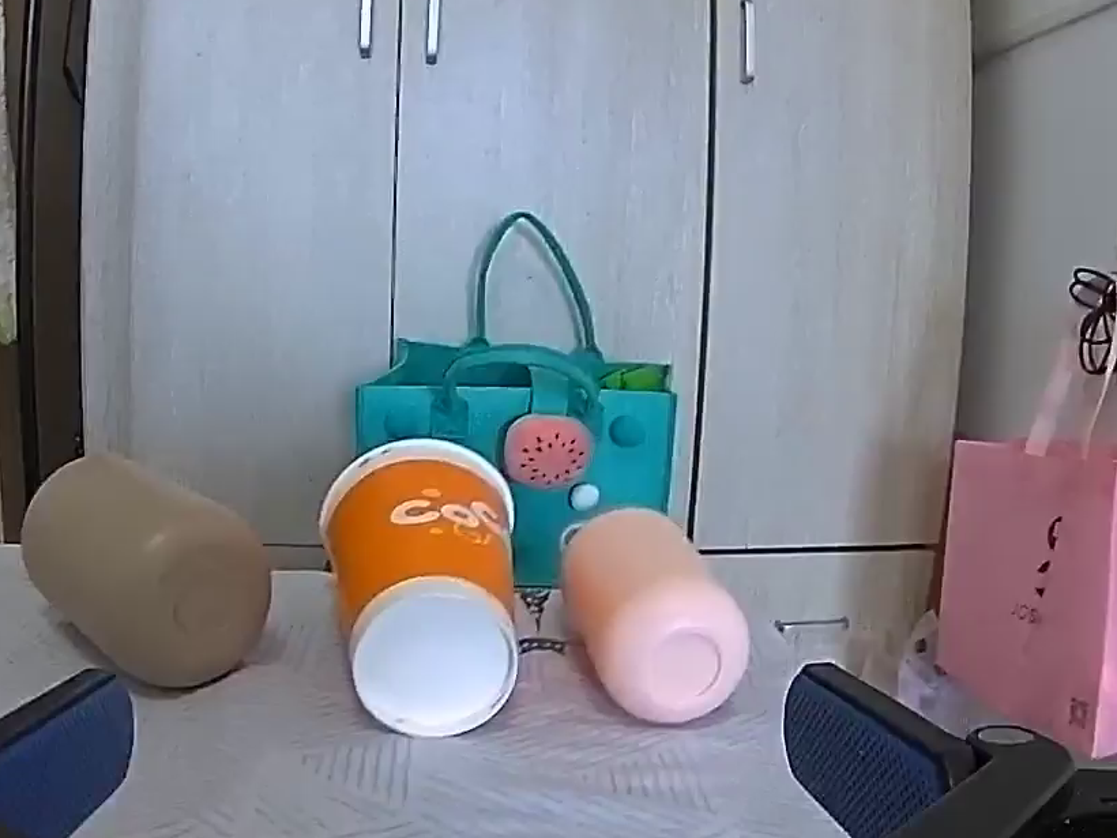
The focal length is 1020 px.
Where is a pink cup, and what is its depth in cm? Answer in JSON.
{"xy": [655, 616], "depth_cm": 36.2}
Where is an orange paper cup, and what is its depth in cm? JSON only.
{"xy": [431, 589], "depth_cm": 34.9}
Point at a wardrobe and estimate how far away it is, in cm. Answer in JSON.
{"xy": [526, 42], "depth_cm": 105.1}
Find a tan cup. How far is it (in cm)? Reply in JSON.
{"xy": [151, 571], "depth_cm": 36.0}
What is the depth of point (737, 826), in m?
0.30
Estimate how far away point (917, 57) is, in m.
1.07
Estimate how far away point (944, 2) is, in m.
1.06
